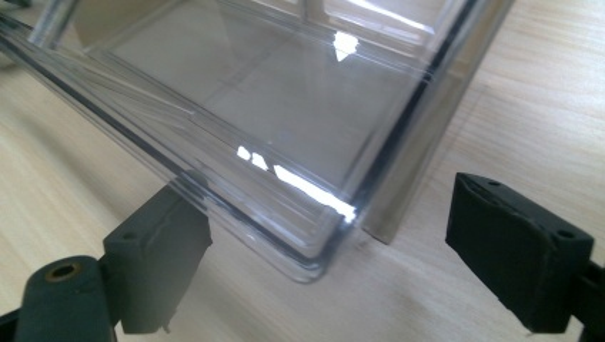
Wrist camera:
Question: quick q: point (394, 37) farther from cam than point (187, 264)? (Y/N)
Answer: Y.

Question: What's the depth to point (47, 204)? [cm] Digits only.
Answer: 17.5

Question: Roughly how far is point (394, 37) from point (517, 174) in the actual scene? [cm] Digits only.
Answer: 12.7

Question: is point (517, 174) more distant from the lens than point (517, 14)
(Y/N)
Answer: N.

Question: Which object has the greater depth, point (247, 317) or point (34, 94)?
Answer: point (34, 94)

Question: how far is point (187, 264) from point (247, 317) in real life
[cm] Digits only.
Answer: 6.5

